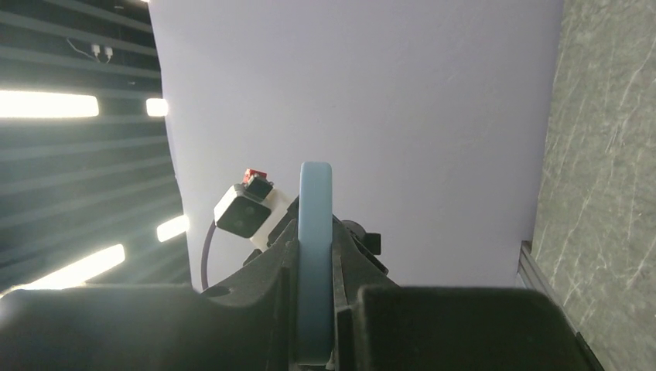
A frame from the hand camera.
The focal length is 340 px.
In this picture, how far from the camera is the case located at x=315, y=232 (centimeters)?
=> About 11.4 cm.
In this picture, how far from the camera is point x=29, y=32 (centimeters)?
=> About 168.4 cm.
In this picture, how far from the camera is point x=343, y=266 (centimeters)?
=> About 9.0 cm.
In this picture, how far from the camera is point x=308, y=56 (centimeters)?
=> About 72.4 cm.
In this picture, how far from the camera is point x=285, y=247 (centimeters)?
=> About 10.6 cm.
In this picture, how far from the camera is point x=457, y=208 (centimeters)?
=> About 73.2 cm.
